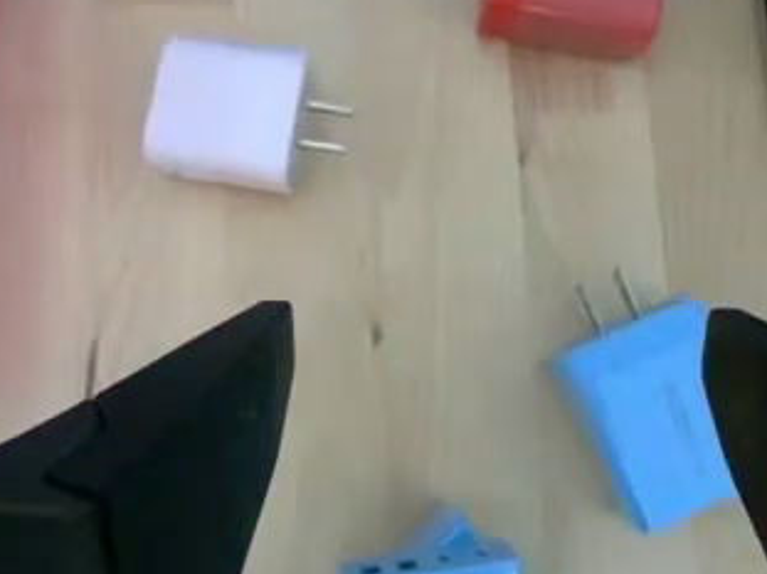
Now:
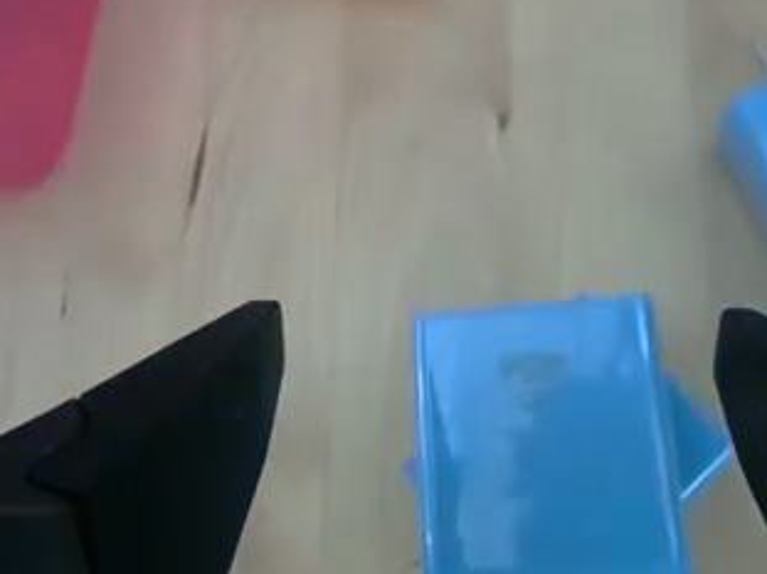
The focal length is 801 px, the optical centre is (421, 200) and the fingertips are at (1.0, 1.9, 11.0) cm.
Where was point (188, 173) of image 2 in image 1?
[82, 375]
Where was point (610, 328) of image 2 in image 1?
out of view
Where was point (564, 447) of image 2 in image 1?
out of view
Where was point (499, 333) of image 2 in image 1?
out of view
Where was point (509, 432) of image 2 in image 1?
out of view
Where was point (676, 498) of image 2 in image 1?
out of view
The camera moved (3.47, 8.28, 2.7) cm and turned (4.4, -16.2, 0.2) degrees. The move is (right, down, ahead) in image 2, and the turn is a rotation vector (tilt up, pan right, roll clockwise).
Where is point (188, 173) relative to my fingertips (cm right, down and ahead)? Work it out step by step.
In image 1: (82, 375)
Lens distortion: small
Without the rotation = (82, 375) rotated by (-4.4, 16.2, -0.2) degrees = (323, 426)
Parallax in y = 426 - 173 = 253 px
Pixels from centre = 426 - 200 = 226 px
Depth = (focal length · move down - pixels from centre · move ahead) / parallax = (801 · 8.28 - 226 · 2.7) / 253 = (6632.28 - 610.2) / 253 = 6022.08 / 253 = 23.8 cm
Right of the camera = (x - centre x) · depth / focal length = (188 - 421) · 23.8 / 801 = -6.9 cm
Down from the camera = (y - centre y) · depth / focal length = (173 - 200) · 23.8 / 801 = -0.8 cm
From the fingertips = (right, down, depth) - fingertips = (-6.9, -0.8, 23.8) - (1.0, 1.9, 11.0) = (-7.9, -2.7, 12.8) cm
Would the fingertips close on that exact spot? no
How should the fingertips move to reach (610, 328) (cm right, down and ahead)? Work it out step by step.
In image 1: out of view, so can't triangulate
Estimated depth ≈ 14.1 cm
Right of the camera = (x - centre x) · depth / focal length = (610 - 421) · 14.1 / 801 = 3.3 cm
Down from the camera = (y - centre y) · depth / focal length = (328 - 200) · 14.1 / 801 = 2.3 cm
From the fingertips = (right, down, depth) - fingertips = (3.3, 2.3, 14.1) - (1.0, 1.9, 11.0) = (2.3, 0.4, 3.1) cm
Would the fingertips close on that exact spot? no
